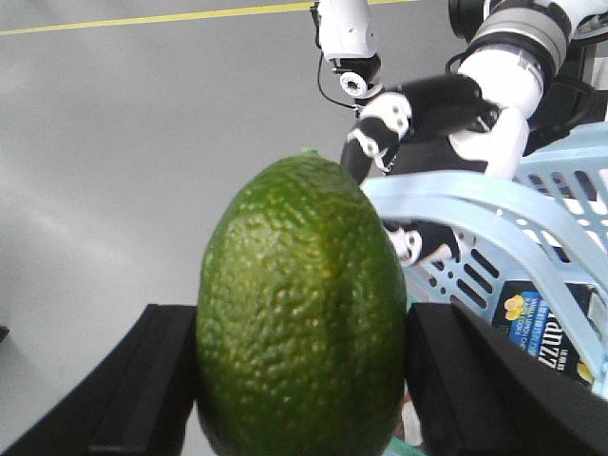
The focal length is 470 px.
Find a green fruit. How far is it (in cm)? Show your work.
Location: (300, 315)
Edge pixels: (199, 303), (405, 303)
Span in pixels = 405 - 199 = 206 px
Real span: about 5.1 cm
Depth = focal length * real span / span in pixels = 470 * 5.1 / 206 = 11.6 cm
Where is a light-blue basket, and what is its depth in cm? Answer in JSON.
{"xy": [554, 206], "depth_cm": 25.0}
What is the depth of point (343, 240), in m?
0.109
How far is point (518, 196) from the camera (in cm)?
24.3
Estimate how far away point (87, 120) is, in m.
2.592
